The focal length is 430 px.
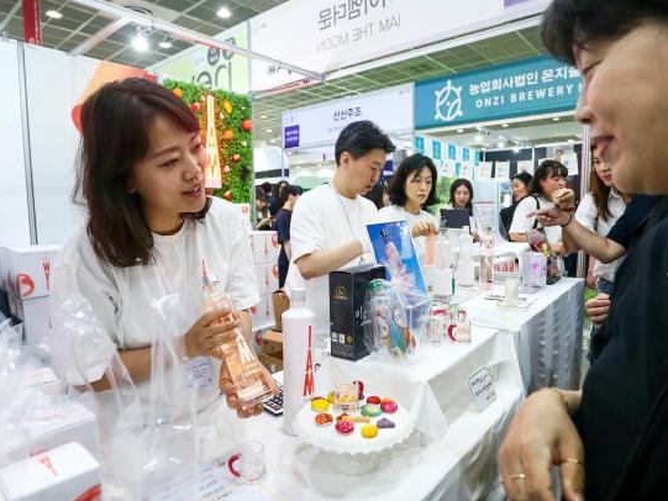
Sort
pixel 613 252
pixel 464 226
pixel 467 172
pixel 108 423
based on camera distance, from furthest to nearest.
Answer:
pixel 467 172, pixel 464 226, pixel 613 252, pixel 108 423

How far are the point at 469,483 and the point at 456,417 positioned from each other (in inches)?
7.4

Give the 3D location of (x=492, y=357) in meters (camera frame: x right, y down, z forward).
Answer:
(0.58, 0.39, 1.55)

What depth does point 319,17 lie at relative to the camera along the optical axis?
353cm

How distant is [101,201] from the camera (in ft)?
3.67

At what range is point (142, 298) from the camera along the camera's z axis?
1.15 m

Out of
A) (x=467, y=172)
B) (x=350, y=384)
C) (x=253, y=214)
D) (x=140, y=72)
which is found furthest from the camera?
(x=467, y=172)

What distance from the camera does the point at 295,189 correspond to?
5.36 m

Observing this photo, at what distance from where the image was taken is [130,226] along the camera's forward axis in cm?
113

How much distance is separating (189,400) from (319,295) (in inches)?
50.8

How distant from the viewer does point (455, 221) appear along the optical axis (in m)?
2.77

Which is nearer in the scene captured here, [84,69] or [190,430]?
[190,430]

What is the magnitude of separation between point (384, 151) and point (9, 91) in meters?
2.29

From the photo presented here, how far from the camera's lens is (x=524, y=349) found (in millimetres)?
1663

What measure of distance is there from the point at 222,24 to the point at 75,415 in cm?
731

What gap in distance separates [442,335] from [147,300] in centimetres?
90

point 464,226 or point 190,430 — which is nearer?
point 190,430

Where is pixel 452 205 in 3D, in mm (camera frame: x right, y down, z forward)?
(1438, -545, 5168)

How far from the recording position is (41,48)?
2769 millimetres

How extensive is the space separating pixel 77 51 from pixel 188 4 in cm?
326

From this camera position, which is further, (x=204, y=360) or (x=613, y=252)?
(x=613, y=252)

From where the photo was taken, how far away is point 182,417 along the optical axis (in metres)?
0.87

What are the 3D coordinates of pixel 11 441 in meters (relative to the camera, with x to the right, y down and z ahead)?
(-0.41, 0.24, 0.54)
